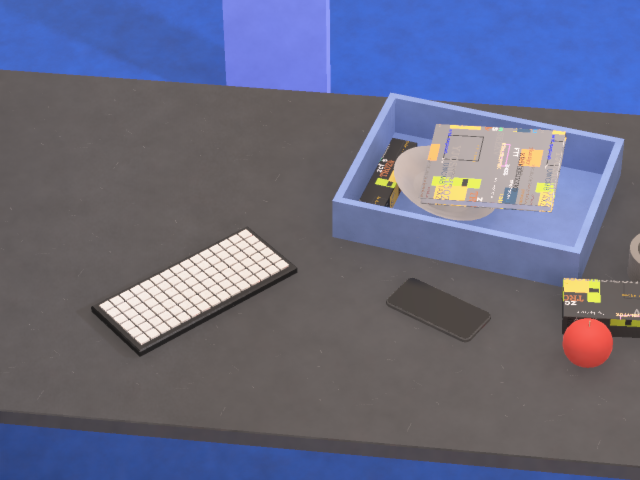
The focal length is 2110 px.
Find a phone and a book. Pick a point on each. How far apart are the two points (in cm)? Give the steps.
Phone: pixel (438, 309), depth ≈ 322.5 cm
Book: pixel (493, 167), depth ≈ 335.1 cm
Offset across the image ≈ 24.1 cm
Depth offset = 335.1 − 322.5 = 12.6 cm
Straight-line distance = √(offset across the image² + depth offset²) = √(24.1² + 12.6²) = 27.2 cm
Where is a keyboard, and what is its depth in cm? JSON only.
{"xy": [193, 291], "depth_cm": 324.9}
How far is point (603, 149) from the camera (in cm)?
344.4
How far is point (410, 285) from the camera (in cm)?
326.7
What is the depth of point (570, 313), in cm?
317.1
